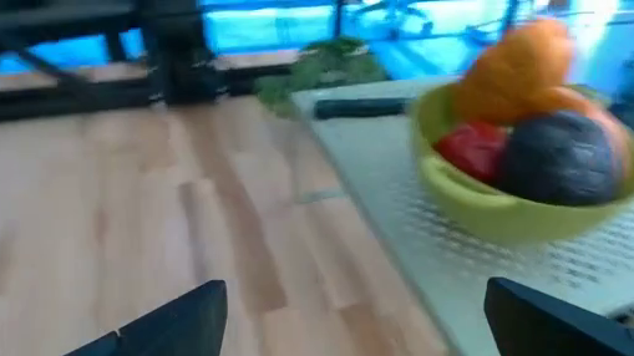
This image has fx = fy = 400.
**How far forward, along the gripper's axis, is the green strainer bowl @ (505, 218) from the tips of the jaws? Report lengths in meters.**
It's 0.110 m.

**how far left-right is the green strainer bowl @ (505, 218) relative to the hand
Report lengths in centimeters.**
Best guess: 8.6 cm right.

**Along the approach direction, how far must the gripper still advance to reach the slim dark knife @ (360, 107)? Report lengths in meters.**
0.319 m ahead.

